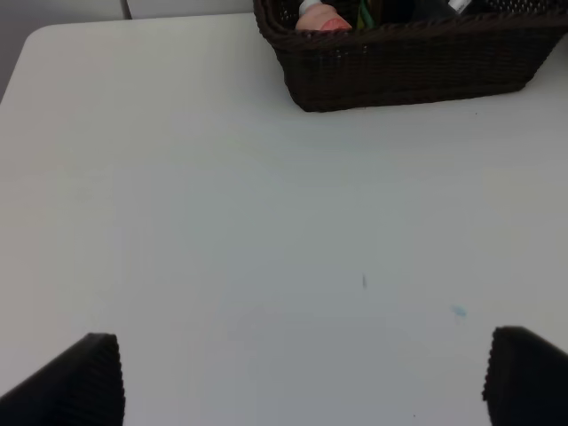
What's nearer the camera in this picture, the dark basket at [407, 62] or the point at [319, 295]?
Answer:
the point at [319, 295]
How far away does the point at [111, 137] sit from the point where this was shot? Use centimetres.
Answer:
50.3 centimetres
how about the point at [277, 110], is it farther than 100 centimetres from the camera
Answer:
no
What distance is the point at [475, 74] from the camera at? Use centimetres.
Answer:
48.6 centimetres
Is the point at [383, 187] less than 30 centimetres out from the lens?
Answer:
no
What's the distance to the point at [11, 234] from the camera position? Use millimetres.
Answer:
434 millimetres
